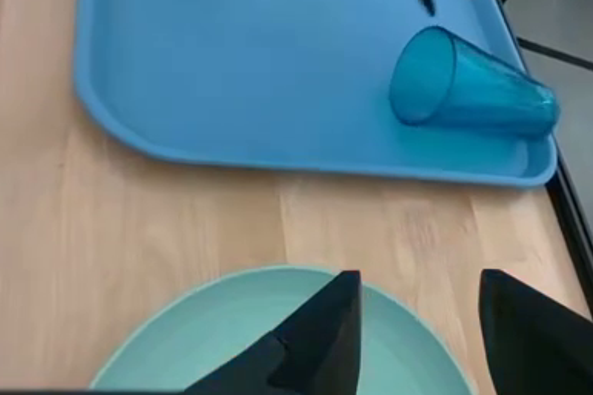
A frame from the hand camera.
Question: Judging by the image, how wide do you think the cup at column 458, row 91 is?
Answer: 7.3 cm

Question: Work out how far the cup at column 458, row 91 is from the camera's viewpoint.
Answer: 42.9 cm

